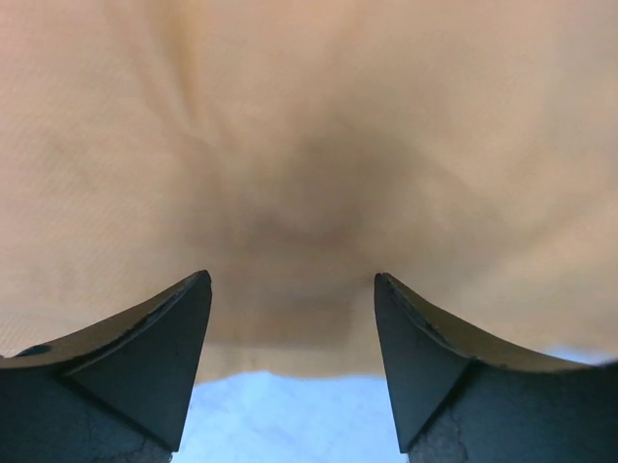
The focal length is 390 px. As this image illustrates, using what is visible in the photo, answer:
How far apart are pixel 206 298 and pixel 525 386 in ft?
0.392

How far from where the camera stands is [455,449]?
0.241ft

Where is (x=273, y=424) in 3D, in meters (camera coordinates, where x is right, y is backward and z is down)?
(-0.022, -0.230, 0.117)

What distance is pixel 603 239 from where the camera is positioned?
0.206 meters

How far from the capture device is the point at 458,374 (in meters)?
0.068

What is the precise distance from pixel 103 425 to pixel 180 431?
46 millimetres

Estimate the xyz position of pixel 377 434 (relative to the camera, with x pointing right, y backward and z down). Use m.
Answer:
(0.044, -0.244, 0.130)

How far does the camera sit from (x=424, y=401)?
0.088 m

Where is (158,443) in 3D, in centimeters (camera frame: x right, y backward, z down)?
(-3.9, -9.9, 5.6)

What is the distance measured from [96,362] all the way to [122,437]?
2.2 cm

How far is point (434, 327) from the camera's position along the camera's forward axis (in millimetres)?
90

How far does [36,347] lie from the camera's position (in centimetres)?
7.7

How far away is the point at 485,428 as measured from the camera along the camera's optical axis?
0.200 ft

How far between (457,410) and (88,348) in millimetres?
72

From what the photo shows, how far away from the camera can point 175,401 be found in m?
0.112

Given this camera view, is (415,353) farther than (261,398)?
No

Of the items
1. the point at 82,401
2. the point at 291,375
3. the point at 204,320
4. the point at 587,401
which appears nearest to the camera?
the point at 587,401

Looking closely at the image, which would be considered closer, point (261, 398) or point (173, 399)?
point (173, 399)

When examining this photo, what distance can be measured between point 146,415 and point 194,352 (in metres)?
0.036

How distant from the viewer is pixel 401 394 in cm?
11.2

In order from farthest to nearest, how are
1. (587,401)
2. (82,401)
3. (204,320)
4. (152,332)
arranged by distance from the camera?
(204,320)
(152,332)
(82,401)
(587,401)

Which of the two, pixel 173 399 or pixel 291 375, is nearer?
pixel 173 399
